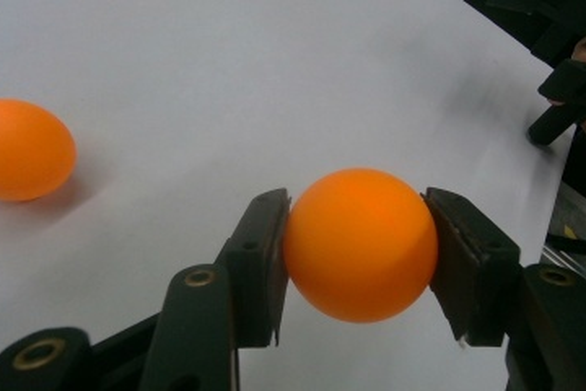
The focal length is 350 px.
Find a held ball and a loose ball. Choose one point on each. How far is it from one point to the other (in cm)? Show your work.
Held ball: at (360, 245), depth ≈ 7.0 cm
Loose ball: at (21, 149), depth ≈ 13.1 cm
Difference across the image ≈ 12.3 cm
Depth difference = 13.1 − 7.0 = 6.1 cm
Distance = √(difference across the image² + depth difference²) = √(12.3² + 6.1²) = 13.7 cm
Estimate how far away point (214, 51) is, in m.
0.241
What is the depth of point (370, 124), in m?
0.260
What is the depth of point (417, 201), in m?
0.080
